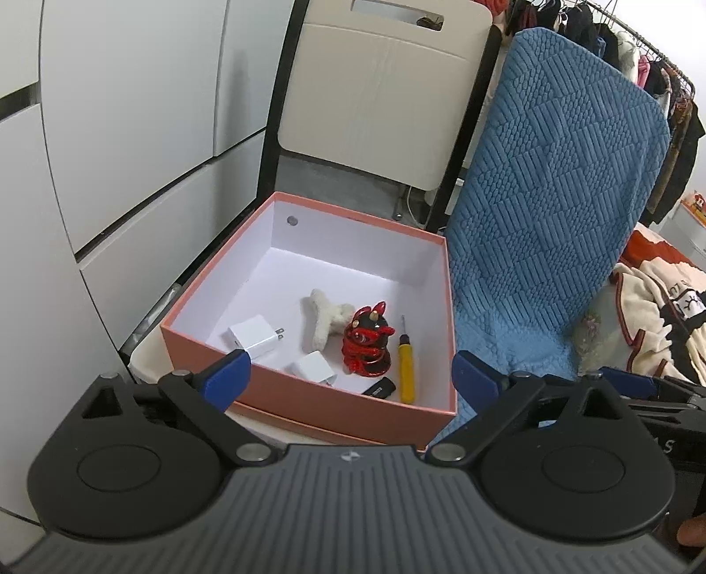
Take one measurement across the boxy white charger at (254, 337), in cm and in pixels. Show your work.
Real size ≈ 5.7 cm
Edge pixels: (240, 322), (268, 352)
Size in pixels = √((268 − 240)² + (352 − 322)²) = 41 px
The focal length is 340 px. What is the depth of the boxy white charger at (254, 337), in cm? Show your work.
Depth = focal length × real size ÷ size in pixels = 340 × 5.7 ÷ 41 = 47.3 cm
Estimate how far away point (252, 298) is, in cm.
53.5
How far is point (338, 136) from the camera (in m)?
0.543
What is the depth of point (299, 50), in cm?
47.1
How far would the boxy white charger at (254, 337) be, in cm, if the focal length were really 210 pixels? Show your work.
Depth = focal length × real size ÷ size in pixels = 210 × 5.7 ÷ 41 = 29.2 cm
